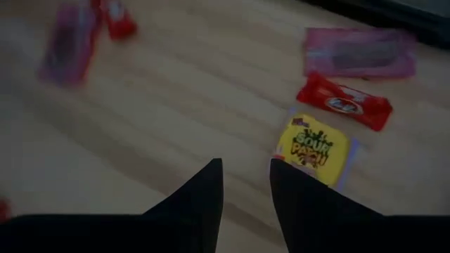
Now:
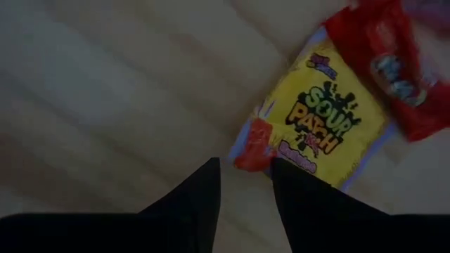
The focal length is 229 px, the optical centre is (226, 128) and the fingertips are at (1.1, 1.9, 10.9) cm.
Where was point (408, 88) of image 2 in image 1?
[351, 107]
